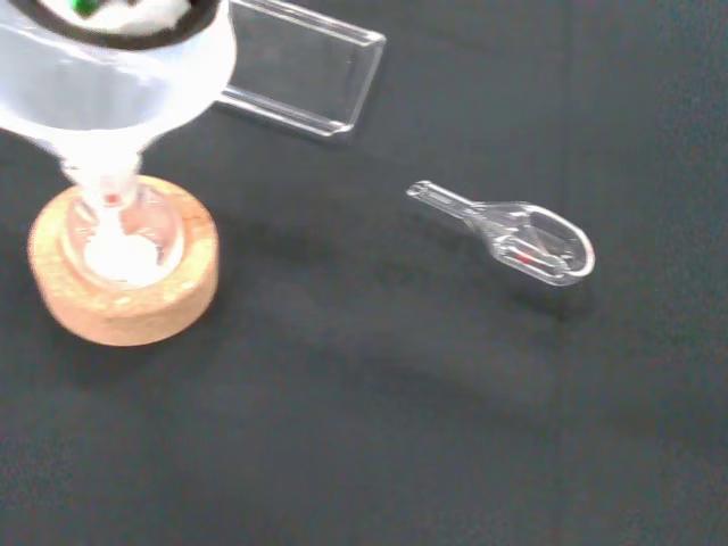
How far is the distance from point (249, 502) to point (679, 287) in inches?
10.68

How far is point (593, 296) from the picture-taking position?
0.389 m

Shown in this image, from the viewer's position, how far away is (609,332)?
14.87 inches

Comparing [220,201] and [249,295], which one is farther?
[220,201]

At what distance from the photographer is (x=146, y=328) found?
311 millimetres

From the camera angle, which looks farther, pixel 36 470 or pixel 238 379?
pixel 238 379

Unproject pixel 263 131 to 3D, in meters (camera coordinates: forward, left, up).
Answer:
(0.409, 0.061, 0.084)

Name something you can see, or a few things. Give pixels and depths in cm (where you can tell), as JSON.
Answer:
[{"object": "small clear glass scoop", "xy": [529, 236]}, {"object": "funnel", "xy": [115, 80]}, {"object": "flask", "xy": [120, 233], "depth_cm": 29.5}]

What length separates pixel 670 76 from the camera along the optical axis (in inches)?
20.50

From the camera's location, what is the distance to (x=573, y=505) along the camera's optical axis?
1.049 feet

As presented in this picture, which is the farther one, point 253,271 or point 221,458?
point 253,271

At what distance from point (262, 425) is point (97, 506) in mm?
73

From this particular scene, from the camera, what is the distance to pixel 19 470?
281 mm

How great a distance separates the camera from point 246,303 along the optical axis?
34.3cm

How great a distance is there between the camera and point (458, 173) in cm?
42.1

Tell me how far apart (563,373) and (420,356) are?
76mm

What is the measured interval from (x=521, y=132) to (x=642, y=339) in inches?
6.12

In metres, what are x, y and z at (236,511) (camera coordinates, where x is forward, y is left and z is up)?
(0.289, 0.054, -0.098)
